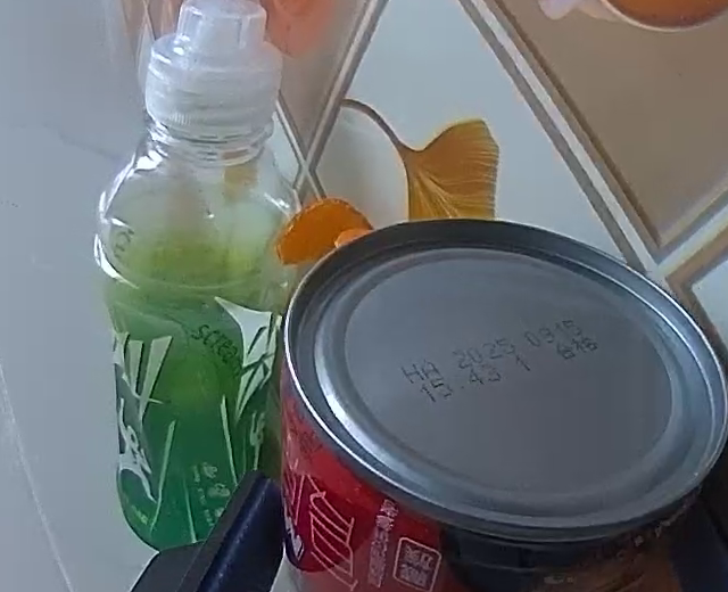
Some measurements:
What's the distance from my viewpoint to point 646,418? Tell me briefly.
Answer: Approximately 8.9 cm.
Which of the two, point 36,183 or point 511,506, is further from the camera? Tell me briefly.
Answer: Point 36,183 is the farther one.
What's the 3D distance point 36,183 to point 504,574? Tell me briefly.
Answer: It's about 41.2 cm.
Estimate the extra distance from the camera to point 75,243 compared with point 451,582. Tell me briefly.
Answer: Looks like 31.8 cm.
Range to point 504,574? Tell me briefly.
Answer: Around 8.0 cm.
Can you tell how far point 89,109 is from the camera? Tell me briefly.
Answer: Roughly 44.1 cm from the viewpoint.
